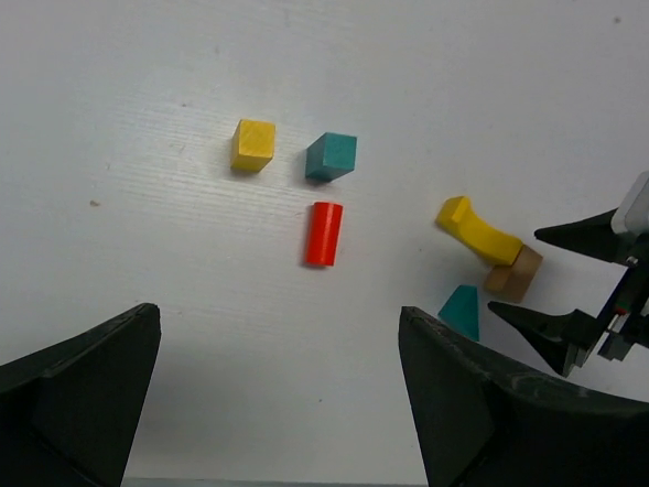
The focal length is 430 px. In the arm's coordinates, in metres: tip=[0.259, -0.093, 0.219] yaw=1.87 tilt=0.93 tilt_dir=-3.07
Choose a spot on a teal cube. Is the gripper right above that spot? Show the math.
Teal cube: pixel (331, 154)
Where the gripper would land: (212, 290)
Gap right in the image ≈ 0.078 m
Gap up in the image ≈ 0.100 m
Image right, in the arm's axes = (cos(yaw), sin(yaw)) = (cos(1.87), sin(1.87)) = (-0.295, 0.956)
Image up, in the arm's axes = (-sin(yaw), cos(yaw)) = (-0.956, -0.295)
Move = gap right · image right + gap up · image up = 0.078 · (-0.295, 0.956) + 0.100 · (-0.956, -0.295) = (-0.119, 0.045) m
Target = tip + move = (0.259, -0.093) + (-0.119, 0.045) = (0.140, -0.048) m
Distance to move = √((-0.119)² + 0.045²) = 0.127 m
Lined up (within 0.02 m)? 0.127 ≥ 0.02, so no
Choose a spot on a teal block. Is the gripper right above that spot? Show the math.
Teal block: pixel (458, 314)
Where the gripper would land: (212, 290)
Gap right in the image ≈ 0.213 m
Gap up in the image ≈ -0.022 m
Image right, in the arm's axes = (cos(yaw), sin(yaw)) = (cos(1.87), sin(1.87)) = (-0.295, 0.956)
Image up, in the arm's axes = (-sin(yaw), cos(yaw)) = (-0.956, -0.295)
Move = gap right · image right + gap up · image up = 0.213 · (-0.295, 0.956) + (-0.022) · (-0.956, -0.295) = (-0.042, 0.210) m
Target = tip + move = (0.259, -0.093) + (-0.042, 0.210) = (0.217, 0.117) m
Distance to move = √((-0.042)² + 0.210²) = 0.214 m
Lined up (within 0.02 m)? 0.214 ≥ 0.02, so no
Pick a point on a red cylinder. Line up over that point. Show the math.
Red cylinder: pixel (326, 213)
Where the gripper would land: (212, 290)
Gap right in the image ≈ 0.086 m
Gap up in the image ≈ 0.062 m
Image right, in the arm's axes = (cos(yaw), sin(yaw)) = (cos(1.87), sin(1.87)) = (-0.295, 0.956)
Image up, in the arm's axes = (-sin(yaw), cos(yaw)) = (-0.956, -0.295)
Move = gap right · image right + gap up · image up = 0.086 · (-0.295, 0.956) + 0.062 · (-0.956, -0.295) = (-0.085, 0.064) m
Target = tip + move = (0.259, -0.093) + (-0.085, 0.064) = (0.174, -0.029) m
Distance to move = √((-0.085)² + 0.064²) = 0.106 m
Lined up before the move (within 0.02 m)? 0.106 ≥ 0.02, so no
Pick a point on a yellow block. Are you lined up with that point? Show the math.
Yellow block: pixel (497, 246)
Where the gripper would land: (212, 290)
Gap right in the image ≈ 0.251 m
Gap up in the image ≈ 0.040 m
Image right, in the arm's axes = (cos(yaw), sin(yaw)) = (cos(1.87), sin(1.87)) = (-0.295, 0.956)
Image up, in the arm's axes = (-sin(yaw), cos(yaw)) = (-0.956, -0.295)
Move = gap right · image right + gap up · image up = 0.251 · (-0.295, 0.956) + 0.040 · (-0.956, -0.295) = (-0.112, 0.228) m
Target = tip + move = (0.259, -0.093) + (-0.112, 0.228) = (0.147, 0.135) m
Distance to move = √((-0.112)² + 0.228²) = 0.254 m
Lined up (within 0.02 m)? 0.254 ≥ 0.02, so no
